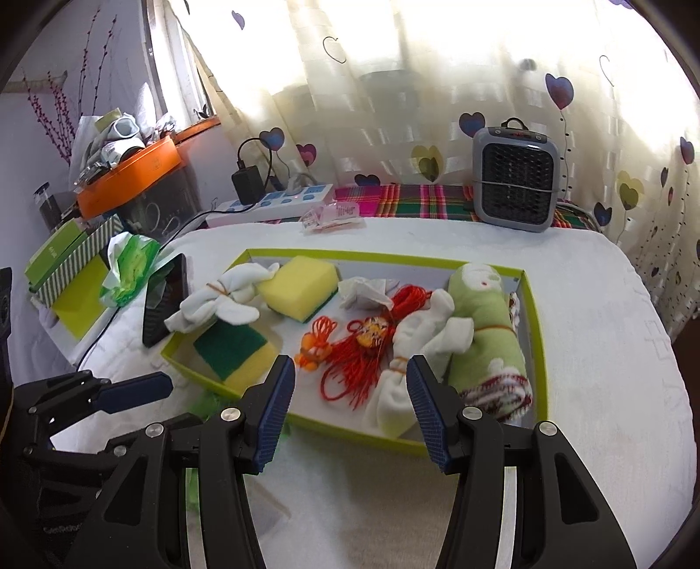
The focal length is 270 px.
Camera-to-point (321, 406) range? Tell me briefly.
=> 168 mm, roughly.
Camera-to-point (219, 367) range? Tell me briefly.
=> 171 mm, roughly.
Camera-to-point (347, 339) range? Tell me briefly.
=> 198 mm, roughly.
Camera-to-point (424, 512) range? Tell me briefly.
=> 110 mm, roughly.
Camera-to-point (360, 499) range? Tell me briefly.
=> 123 mm, roughly.
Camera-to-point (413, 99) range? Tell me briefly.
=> 335 mm, roughly.
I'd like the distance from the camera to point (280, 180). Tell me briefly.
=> It's 488 mm away.
